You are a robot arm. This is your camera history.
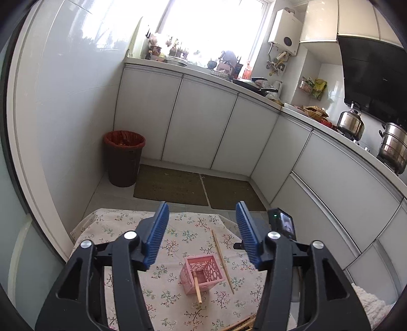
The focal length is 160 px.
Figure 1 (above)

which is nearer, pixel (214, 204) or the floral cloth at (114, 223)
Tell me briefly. Closer: the floral cloth at (114, 223)
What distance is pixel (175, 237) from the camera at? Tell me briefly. Somewhere near 0.454 meters.
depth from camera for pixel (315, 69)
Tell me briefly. Maybe 1.159 meters.
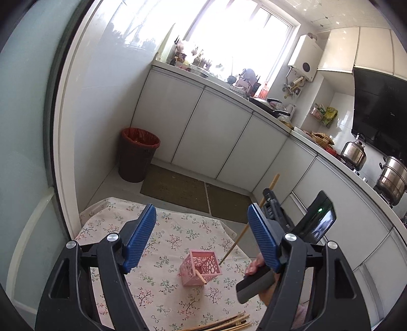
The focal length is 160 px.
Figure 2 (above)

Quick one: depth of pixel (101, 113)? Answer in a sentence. Pixel (101, 113) sits about 0.525 meters away.
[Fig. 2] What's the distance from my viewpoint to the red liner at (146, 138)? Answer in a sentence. The camera is 1.044 meters from the red liner at (146, 138).
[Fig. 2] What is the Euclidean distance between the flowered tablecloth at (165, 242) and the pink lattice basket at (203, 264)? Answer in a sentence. They're about 0.142 meters apart.
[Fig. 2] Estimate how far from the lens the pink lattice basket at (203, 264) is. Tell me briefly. Maybe 0.409 meters.
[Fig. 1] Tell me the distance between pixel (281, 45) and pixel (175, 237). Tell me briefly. Around 1.912 meters.
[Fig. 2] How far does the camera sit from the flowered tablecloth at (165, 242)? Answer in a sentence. The depth is 0.451 meters.
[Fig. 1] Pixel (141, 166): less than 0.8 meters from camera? No
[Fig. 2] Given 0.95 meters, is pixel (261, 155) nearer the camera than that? No
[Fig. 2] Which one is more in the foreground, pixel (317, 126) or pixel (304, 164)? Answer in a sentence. The closer one is pixel (304, 164).
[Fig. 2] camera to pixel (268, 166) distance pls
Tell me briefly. Depth: 1.348 meters.
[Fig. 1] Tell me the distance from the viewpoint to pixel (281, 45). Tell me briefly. Somewhere near 1.153 meters.
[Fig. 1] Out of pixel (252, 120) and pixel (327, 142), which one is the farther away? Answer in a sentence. It's pixel (252, 120).
